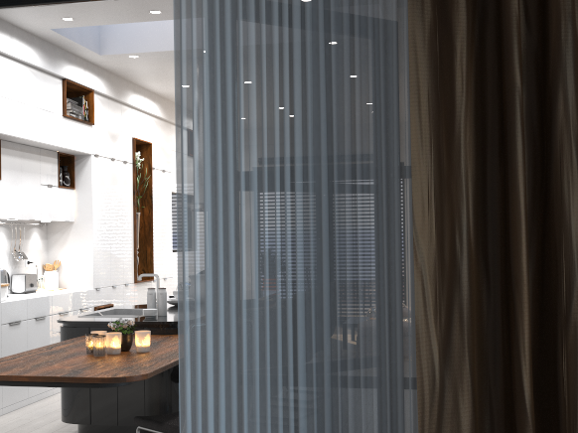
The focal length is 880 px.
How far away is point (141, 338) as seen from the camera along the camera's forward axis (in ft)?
17.0

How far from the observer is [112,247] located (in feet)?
32.3

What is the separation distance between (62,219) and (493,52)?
25.4 ft

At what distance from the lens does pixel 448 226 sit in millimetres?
1753

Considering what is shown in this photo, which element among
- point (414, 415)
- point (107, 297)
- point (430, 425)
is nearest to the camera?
point (430, 425)

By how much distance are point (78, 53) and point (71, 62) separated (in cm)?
12

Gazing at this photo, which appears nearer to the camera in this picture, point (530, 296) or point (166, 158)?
point (530, 296)

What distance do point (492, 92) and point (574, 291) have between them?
1.40ft

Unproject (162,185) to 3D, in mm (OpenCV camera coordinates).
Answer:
(-1682, -415, 11622)

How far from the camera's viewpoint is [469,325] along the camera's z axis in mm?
1749

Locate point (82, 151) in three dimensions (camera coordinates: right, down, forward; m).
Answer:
(-2.15, -0.68, 9.08)

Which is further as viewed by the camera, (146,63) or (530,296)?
(146,63)

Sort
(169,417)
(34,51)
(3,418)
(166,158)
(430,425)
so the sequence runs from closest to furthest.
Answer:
(430,425) → (169,417) → (3,418) → (34,51) → (166,158)

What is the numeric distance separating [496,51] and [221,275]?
0.75 m

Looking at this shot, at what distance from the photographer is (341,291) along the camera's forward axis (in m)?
1.93

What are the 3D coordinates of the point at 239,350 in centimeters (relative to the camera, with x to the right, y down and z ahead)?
(-11, 30, 197)

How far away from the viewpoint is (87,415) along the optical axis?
6.26 metres

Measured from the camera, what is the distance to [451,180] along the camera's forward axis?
1759 millimetres

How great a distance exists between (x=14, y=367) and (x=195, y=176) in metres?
3.02

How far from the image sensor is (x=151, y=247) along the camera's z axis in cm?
1111

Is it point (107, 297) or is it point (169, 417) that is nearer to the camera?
point (169, 417)

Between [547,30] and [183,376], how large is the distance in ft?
3.53

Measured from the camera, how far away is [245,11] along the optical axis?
1.99m
